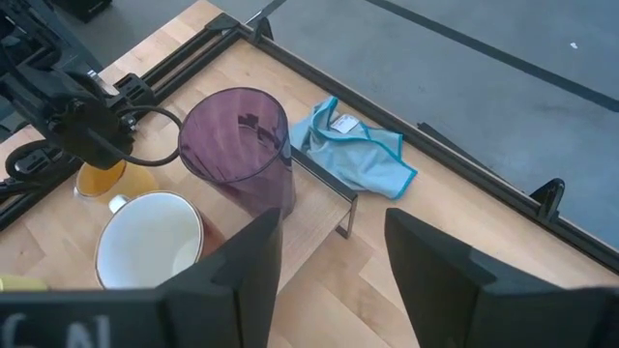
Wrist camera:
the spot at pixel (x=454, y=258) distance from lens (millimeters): 71
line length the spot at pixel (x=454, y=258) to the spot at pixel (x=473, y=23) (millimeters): 2198
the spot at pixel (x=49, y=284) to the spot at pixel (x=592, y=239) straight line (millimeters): 858
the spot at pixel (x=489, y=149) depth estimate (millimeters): 1475
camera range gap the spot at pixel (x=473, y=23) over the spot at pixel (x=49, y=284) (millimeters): 1317
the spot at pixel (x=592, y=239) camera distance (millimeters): 459
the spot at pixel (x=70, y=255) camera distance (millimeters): 541
